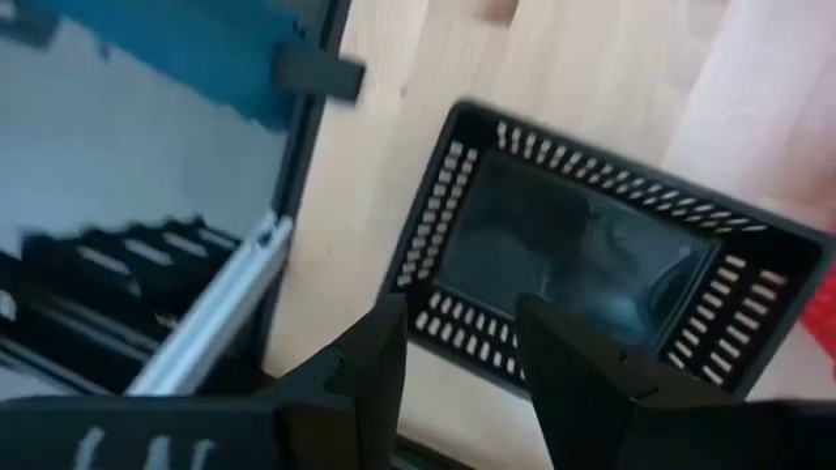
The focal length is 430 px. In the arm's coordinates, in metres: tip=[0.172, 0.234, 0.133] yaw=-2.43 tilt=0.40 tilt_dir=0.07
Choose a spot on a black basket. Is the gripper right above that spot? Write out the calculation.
Black basket: pixel (546, 217)
Spot straight below the gripper: (520, 244)
Error right in the picture ≈ 0.013 m
Error up in the picture ≈ 0.015 m
Picture right, in the arm's axes = (cos(yaw), sin(yaw)) = (cos(-2.43), sin(-2.43)) = (-0.757, -0.653)
Picture up, in the arm's axes = (-sin(yaw), cos(yaw)) = (0.653, -0.757)
Move = error right * picture right + error up * picture up = 0.013 * (-0.757, -0.653) + 0.015 * (0.653, -0.757) = (0.000, -0.020) m
New position = tip + move = (0.172, 0.234) + (0.000, -0.020) = (0.172, 0.214) m
Distance to move = sqrt(0.000^2 + (-0.020)^2) = 0.02000 m
Lined up (within 0.02 m)? 0.02000 >= 0.02, so no
